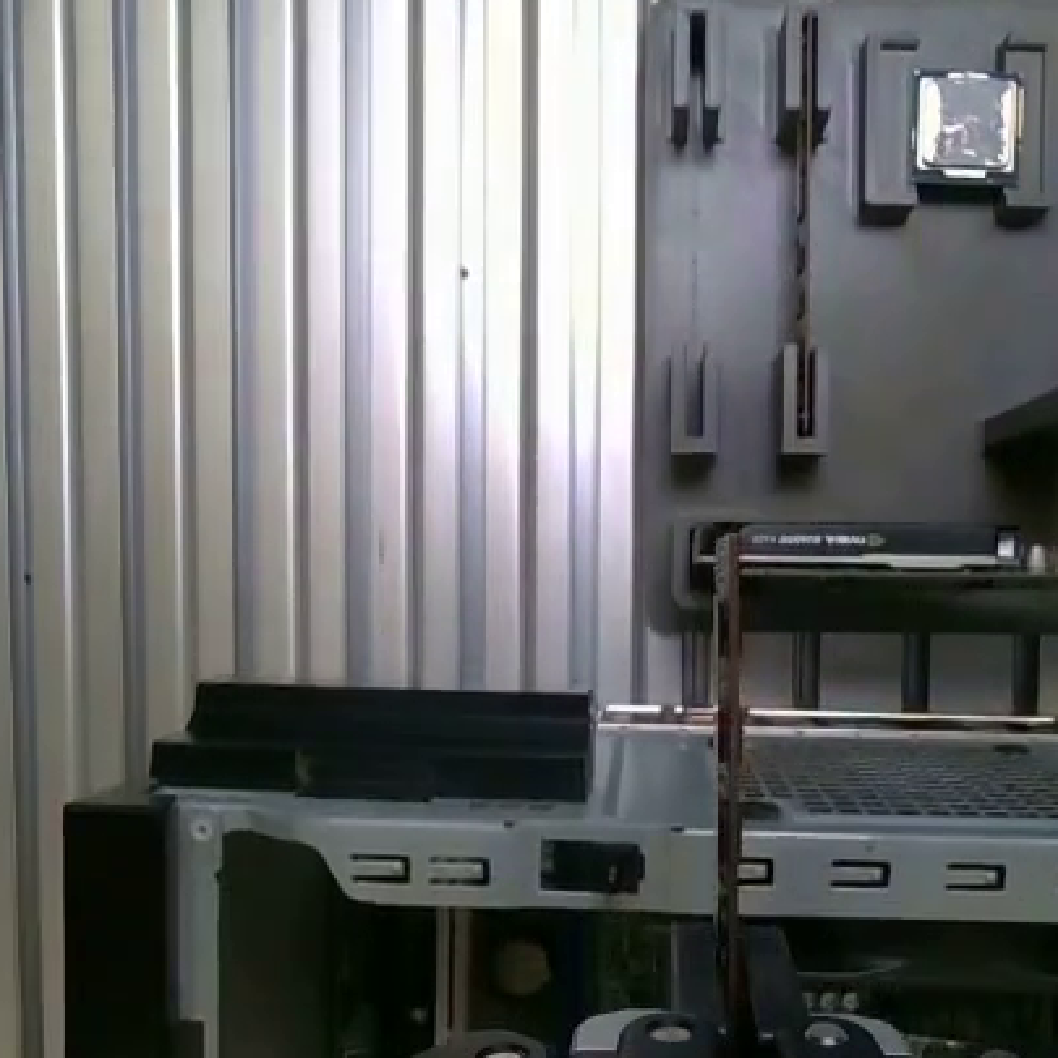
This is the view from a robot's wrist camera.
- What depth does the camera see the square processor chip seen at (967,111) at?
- 33.5 cm
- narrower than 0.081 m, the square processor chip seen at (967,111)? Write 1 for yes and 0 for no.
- 1
